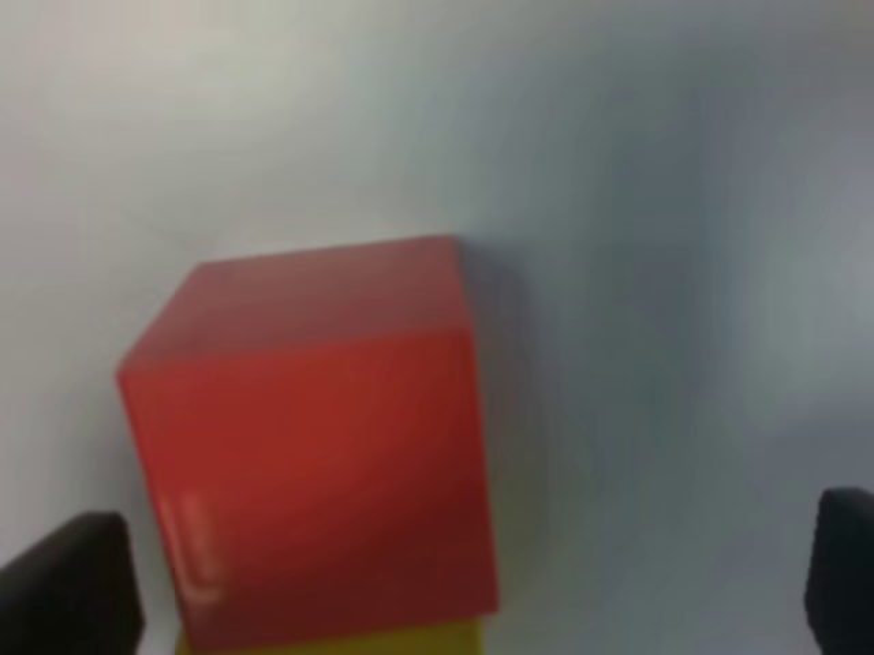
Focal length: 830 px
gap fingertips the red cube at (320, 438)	2.8 cm.
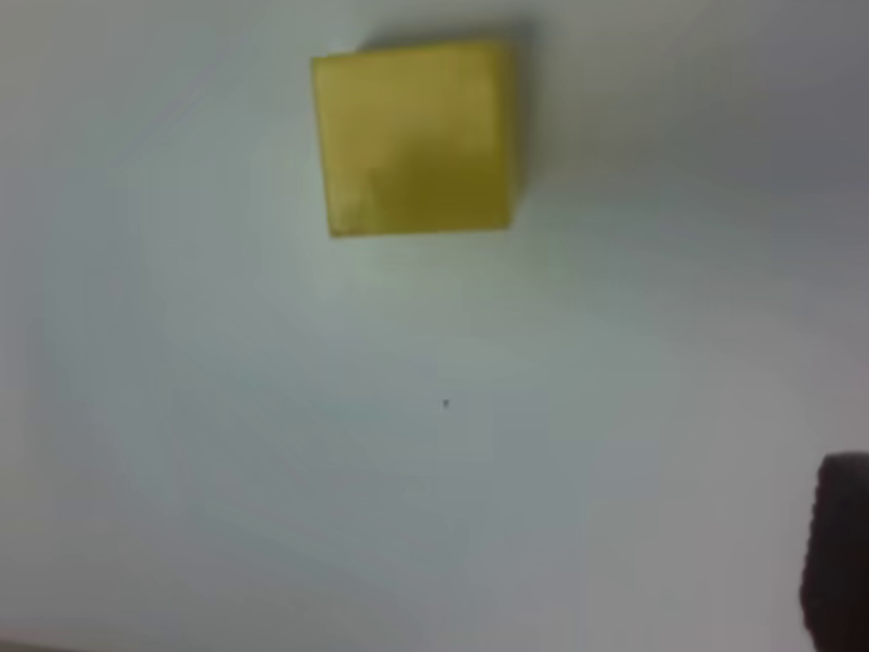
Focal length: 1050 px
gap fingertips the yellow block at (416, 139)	13.2 cm.
